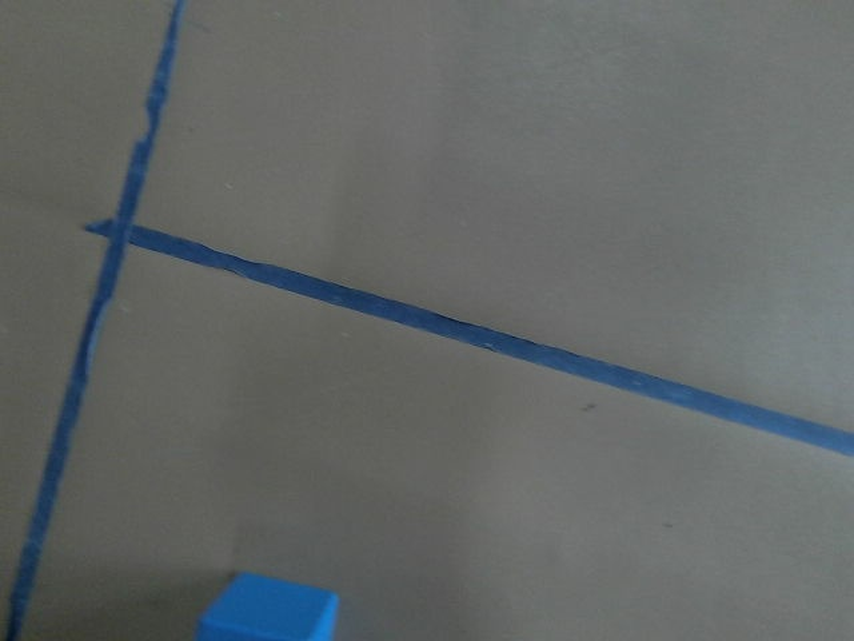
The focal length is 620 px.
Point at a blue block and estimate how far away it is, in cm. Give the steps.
Position in the image: (259, 608)
Edge pixels: (210, 606), (336, 606)
Size in the image = 336 − 210 = 126 px
True size ≈ 5.7 cm
Depth = focal length × true size ÷ size in the image = 620 × 5.7 ÷ 126 = 28.0 cm
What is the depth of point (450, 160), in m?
0.297
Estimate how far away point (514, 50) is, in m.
0.295
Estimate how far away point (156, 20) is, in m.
0.306
